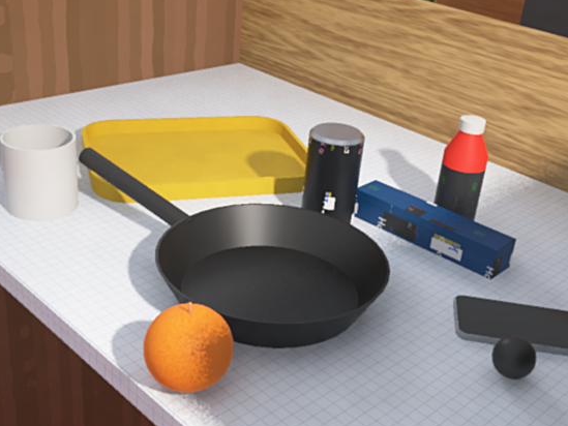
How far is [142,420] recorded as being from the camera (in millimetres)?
1769

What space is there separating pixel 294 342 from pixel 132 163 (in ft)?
1.476

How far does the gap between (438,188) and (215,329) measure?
1.407 feet

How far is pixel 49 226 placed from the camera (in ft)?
2.955

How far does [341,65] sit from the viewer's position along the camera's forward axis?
4.480 feet

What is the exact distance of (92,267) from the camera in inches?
32.72

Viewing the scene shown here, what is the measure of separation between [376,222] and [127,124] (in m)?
0.423

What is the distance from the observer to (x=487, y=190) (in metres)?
1.102

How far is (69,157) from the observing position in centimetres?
90.3

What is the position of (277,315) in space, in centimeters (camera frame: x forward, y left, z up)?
(77.3, 0.6, -10.2)

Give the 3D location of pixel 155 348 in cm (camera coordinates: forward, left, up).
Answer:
(63.4, 10.5, -11.1)

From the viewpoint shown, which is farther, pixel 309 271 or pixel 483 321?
pixel 309 271

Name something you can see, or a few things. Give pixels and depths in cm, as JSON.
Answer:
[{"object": "ball", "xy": [513, 357], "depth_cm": 69.9}, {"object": "pan", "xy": [262, 264], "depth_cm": 85.9}, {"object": "bottle", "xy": [462, 169], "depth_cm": 93.3}, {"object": "phone", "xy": [533, 327], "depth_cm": 78.6}]

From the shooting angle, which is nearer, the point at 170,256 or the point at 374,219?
the point at 170,256

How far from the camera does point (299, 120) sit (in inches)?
50.86

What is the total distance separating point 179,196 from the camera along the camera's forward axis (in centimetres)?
98.8

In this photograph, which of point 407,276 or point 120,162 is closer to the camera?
point 407,276

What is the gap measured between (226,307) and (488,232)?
0.327 m
